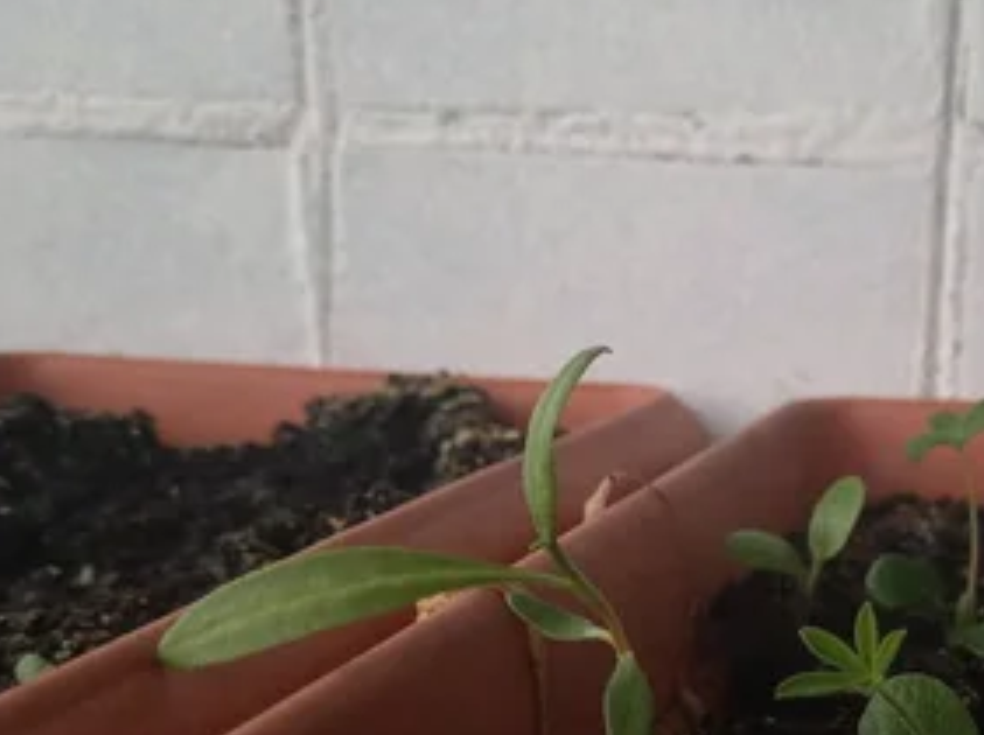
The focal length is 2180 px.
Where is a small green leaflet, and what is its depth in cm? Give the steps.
Pixel: (323, 600)
Opposite edges: (162, 638), (562, 579)
Size in the image = sqrt((562 - 162)^2 + (638 - 579)^2) = 404 px
Real size: about 3.3 cm
Distance from the camera = focal length * real size / size in the image = 2180 * 3.3 / 404 = 17.8 cm
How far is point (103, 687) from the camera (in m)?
0.18
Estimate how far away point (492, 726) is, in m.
0.21
